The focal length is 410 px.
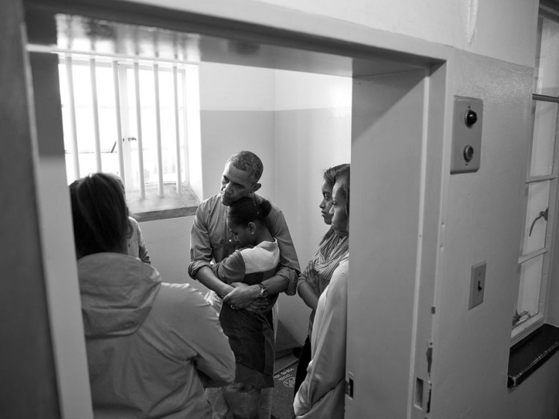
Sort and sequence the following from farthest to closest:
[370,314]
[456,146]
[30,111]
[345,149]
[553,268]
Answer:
[345,149]
[553,268]
[370,314]
[456,146]
[30,111]

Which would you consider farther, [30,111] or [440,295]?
[440,295]

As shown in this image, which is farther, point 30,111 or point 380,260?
point 380,260

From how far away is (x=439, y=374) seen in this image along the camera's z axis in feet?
3.69

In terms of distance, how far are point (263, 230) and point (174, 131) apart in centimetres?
139

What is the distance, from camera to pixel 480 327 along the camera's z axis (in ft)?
4.22

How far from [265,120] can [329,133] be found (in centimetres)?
73

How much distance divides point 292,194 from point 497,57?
7.35 ft

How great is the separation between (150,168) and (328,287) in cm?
233

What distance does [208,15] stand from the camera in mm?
571

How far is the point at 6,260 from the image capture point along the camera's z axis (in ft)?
1.19

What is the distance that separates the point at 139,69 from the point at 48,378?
3.01 meters

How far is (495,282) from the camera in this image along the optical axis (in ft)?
4.31

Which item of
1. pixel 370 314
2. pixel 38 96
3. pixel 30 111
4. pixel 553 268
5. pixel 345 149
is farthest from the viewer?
pixel 345 149

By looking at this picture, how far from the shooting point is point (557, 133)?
177 centimetres

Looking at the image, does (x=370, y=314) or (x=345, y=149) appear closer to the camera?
(x=370, y=314)

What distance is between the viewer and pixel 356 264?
3.94 feet

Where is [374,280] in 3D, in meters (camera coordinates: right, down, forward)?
(0.27, 0.20, 1.16)

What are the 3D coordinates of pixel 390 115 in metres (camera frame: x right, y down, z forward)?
(0.29, -0.24, 1.05)

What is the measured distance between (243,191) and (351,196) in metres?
1.08

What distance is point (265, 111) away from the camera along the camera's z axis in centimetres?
336

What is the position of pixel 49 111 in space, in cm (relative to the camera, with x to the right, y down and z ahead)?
(-32, -14, 58)

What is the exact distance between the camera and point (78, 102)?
115 inches
